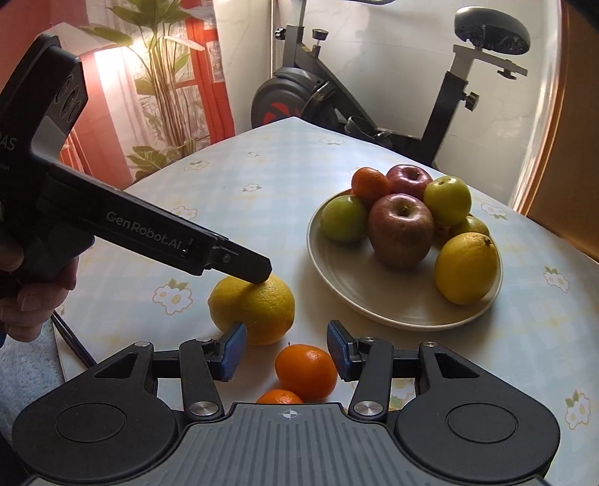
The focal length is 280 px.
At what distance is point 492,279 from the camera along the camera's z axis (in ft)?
0.59

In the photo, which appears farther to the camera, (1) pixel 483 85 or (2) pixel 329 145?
(1) pixel 483 85

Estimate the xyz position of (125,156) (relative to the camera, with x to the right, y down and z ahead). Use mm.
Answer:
(-464, -300, 662)

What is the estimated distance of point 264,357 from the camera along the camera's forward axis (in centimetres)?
20.4

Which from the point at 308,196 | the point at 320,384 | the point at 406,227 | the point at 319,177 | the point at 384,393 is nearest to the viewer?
the point at 384,393

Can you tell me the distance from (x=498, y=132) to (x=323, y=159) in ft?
2.55

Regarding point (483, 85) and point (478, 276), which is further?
point (483, 85)

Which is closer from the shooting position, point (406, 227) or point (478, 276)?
point (478, 276)

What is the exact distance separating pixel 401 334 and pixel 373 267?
0.236ft

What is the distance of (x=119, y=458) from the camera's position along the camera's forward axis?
3.6 centimetres

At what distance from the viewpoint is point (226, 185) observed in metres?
0.39

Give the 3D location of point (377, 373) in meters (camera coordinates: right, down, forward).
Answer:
(0.025, 0.032, 0.072)

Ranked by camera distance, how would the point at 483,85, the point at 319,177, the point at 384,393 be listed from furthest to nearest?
1. the point at 483,85
2. the point at 319,177
3. the point at 384,393

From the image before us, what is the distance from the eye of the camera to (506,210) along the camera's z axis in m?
0.31

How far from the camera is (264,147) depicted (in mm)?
478

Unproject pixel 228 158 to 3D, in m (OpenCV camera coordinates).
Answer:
(-0.102, -0.178, 0.455)

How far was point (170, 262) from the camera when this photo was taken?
11.7 centimetres

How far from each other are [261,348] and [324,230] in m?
0.13

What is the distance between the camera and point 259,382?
7.48 inches

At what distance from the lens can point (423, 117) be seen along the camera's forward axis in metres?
0.88

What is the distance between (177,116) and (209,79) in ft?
0.52

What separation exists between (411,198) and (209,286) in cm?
20.2
